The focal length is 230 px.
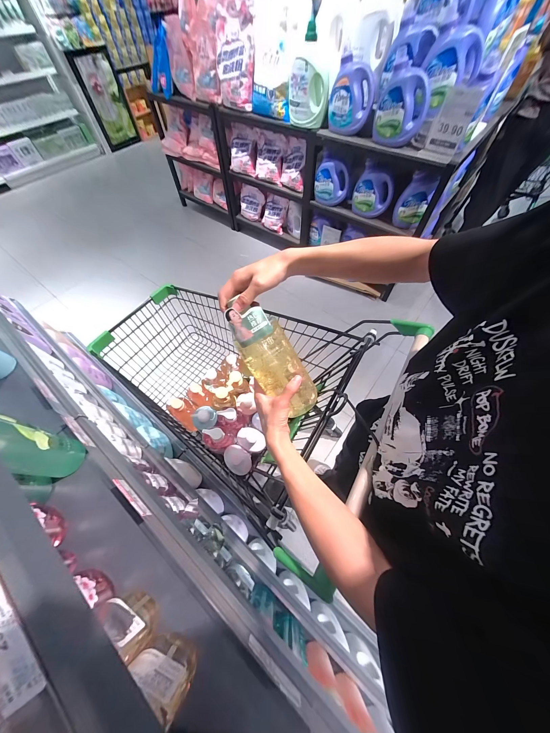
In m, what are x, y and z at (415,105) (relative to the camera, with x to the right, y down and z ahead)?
(0.632, -1.169, 1.050)

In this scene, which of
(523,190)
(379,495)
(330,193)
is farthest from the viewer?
(523,190)

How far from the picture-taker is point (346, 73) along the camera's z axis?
1094mm

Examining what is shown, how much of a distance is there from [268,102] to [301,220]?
64.9 centimetres

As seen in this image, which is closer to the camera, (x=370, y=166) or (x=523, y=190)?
(x=370, y=166)

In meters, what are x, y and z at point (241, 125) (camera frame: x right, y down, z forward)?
(-0.235, -1.682, 1.636)

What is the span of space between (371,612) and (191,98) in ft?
8.634

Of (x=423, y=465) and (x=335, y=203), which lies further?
(x=335, y=203)

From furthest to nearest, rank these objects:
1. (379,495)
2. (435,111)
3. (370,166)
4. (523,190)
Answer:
1. (523,190)
2. (370,166)
3. (435,111)
4. (379,495)

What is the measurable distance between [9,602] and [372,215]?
1.860 m

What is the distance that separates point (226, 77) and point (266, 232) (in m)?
0.905

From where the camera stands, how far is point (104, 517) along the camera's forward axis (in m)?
0.582

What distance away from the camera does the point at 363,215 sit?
146.9cm

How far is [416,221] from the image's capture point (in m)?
1.345

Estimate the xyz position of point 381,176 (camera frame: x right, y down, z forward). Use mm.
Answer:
(592, -1054, 1300)

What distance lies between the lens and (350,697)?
0.518 meters

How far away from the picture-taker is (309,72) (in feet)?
3.789

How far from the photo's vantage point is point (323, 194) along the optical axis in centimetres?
154.1

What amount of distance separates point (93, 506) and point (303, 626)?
0.634 metres

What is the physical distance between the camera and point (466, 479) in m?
0.209

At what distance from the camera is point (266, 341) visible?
1.274 ft

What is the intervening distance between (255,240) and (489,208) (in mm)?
1817

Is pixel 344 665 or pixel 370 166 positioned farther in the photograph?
pixel 370 166
